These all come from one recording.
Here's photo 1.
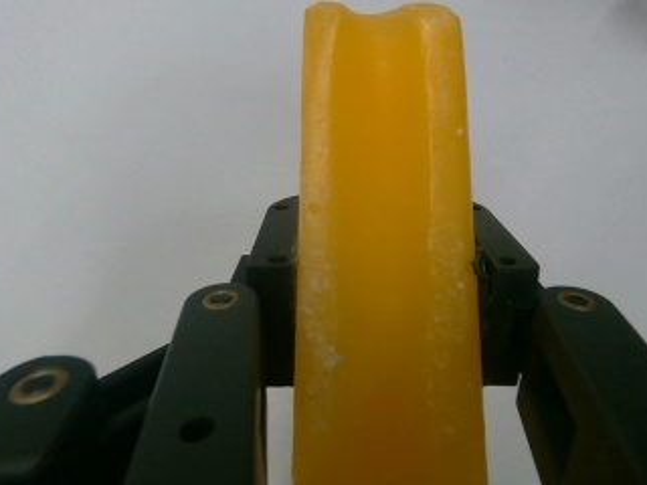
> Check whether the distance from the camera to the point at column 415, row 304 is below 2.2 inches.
nope
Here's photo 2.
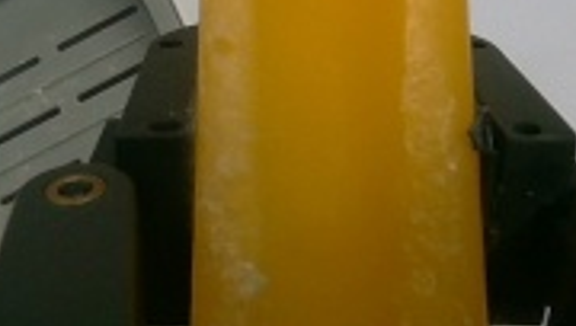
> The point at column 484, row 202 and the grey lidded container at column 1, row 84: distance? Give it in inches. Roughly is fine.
6
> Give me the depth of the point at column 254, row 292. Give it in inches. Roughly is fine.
3
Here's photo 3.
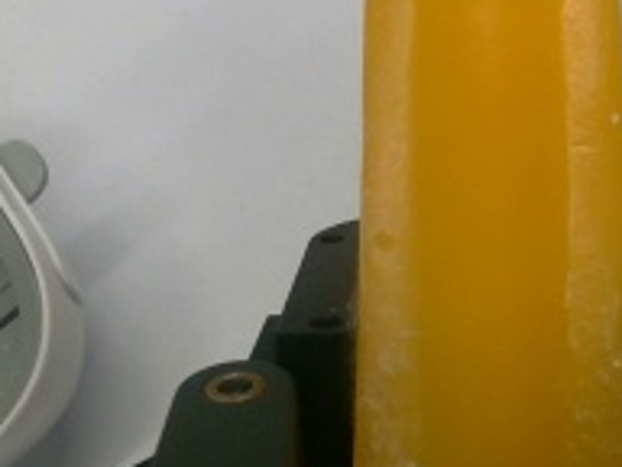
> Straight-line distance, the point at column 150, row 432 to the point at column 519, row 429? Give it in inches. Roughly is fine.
7
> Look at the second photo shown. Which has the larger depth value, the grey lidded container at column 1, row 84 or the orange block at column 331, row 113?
grey lidded container
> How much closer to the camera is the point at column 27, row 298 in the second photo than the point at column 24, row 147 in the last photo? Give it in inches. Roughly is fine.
6
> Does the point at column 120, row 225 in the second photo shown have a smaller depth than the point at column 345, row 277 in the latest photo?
yep
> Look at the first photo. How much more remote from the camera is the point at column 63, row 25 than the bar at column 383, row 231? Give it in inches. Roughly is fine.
5
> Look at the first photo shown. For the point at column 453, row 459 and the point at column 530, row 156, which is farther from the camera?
point at column 530, row 156
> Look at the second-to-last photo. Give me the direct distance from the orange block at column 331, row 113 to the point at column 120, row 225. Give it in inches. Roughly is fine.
1
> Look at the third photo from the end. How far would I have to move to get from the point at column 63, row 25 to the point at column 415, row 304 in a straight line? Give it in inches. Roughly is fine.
9
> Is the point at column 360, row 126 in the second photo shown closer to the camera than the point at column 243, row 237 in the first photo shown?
yep
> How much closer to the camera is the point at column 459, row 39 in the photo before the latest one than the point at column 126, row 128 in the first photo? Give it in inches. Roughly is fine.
5
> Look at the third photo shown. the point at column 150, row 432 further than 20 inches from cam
nope
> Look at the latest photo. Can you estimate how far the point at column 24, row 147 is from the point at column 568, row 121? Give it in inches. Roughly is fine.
7
